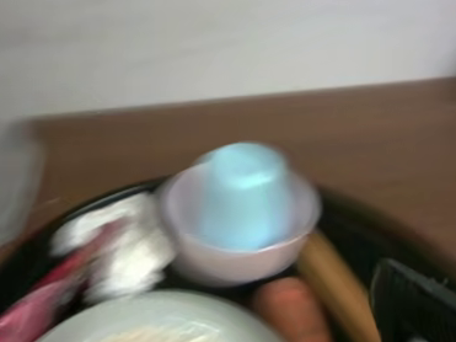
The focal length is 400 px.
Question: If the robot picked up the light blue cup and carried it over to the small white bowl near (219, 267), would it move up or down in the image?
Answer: Down

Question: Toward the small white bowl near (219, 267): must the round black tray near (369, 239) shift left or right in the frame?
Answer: Left

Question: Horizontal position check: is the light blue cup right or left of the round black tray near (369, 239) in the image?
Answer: Left

